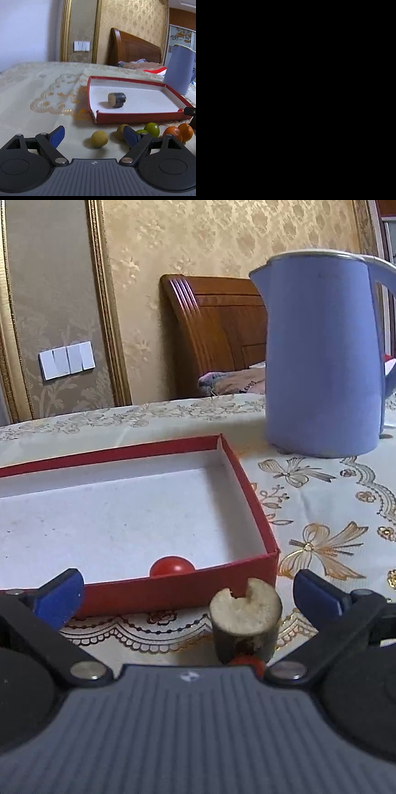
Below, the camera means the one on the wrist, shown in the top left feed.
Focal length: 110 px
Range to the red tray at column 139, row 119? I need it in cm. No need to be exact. 22 centimeters
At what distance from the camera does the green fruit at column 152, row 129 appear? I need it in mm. 177 millimeters
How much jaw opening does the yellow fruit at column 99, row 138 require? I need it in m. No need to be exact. 0.03 meters
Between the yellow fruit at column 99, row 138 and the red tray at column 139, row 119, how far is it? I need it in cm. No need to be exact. 10 centimeters
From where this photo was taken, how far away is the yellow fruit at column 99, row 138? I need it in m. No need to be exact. 0.16 meters
